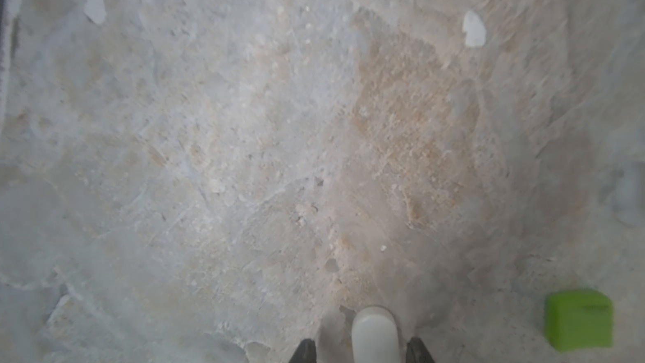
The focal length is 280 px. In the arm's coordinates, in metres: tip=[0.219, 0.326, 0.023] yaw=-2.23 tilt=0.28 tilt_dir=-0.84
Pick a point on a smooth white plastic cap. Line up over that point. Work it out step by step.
Smooth white plastic cap: pixel (376, 339)
Going straight down, the gripper lands at: (360, 337)
Gap right in the image: about 0.006 m
Gap up in the image: about -0.001 m
Image right, in the arm's axes = (cos(yaw), sin(yaw)) = (cos(-2.23), sin(-2.23)) = (-0.612, -0.790)
Image up, in the arm's axes = (-sin(yaw), cos(yaw)) = (0.790, -0.612)
Move = gap right * image right + gap up * image up = 0.006 * (-0.612, -0.790) + (-0.001) * (0.790, -0.612) = (-0.004, -0.004) m
Target = tip + move = (0.219, 0.326) + (-0.004, -0.004) = (0.215, 0.322) m
Distance to move = sqrt((-0.004)^2 + (-0.004)^2) = 0.006 m
Already lined up (within 0.02 m)? 0.006 < 0.02, so yes
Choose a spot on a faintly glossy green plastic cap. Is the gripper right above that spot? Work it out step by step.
Faintly glossy green plastic cap: pixel (578, 319)
Going straight down, the gripper lands at: (360, 337)
Gap right in the image: about 0.074 m
Gap up in the image: about 0.011 m
Image right, in the arm's axes = (cos(yaw), sin(yaw)) = (cos(-2.23), sin(-2.23)) = (-0.612, -0.790)
Image up, in the arm's axes = (-sin(yaw), cos(yaw)) = (0.790, -0.612)
Move = gap right * image right + gap up * image up = 0.074 * (-0.612, -0.790) + 0.011 * (0.790, -0.612) = (-0.037, -0.065) m
Target = tip + move = (0.219, 0.326) + (-0.037, -0.065) = (0.182, 0.261) m
Distance to move = sqrt((-0.037)^2 + (-0.065)^2) = 0.075 m
Lined up (within 0.02 m)? 0.075 >= 0.02, so no
